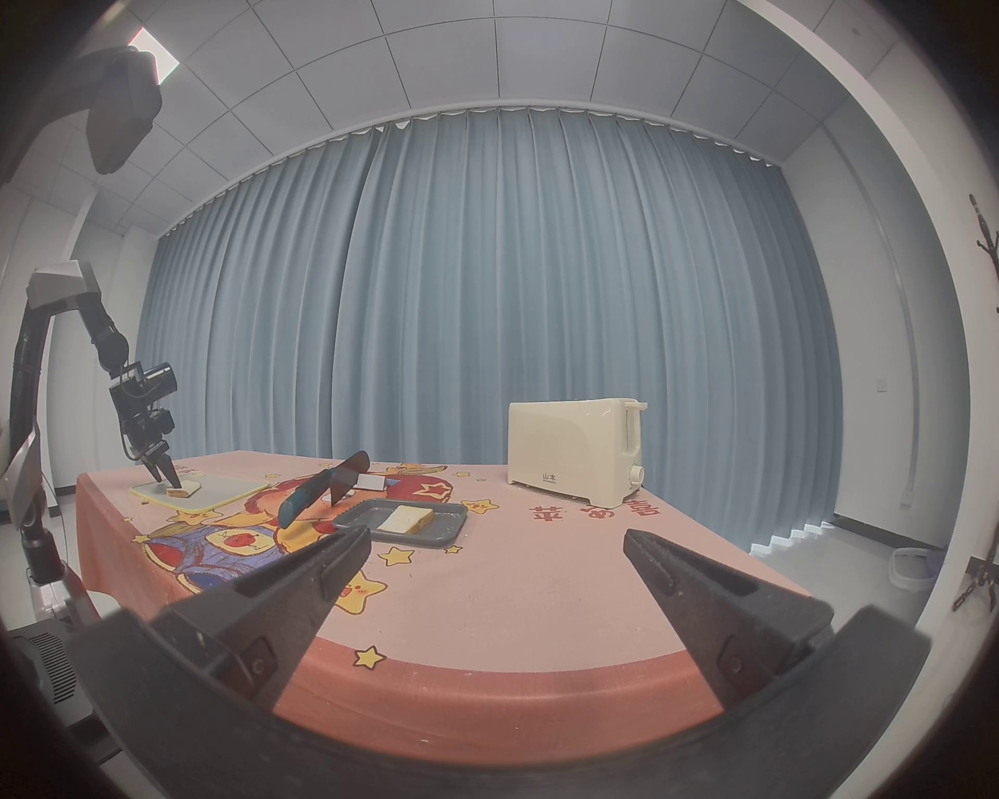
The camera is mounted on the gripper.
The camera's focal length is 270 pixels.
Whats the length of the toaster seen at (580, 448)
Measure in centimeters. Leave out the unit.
23.5

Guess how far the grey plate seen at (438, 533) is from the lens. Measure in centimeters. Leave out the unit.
29.3

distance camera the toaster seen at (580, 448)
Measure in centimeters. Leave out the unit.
39.7

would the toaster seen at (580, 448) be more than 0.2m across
nope

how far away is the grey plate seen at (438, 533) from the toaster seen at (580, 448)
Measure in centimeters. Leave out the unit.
23.3

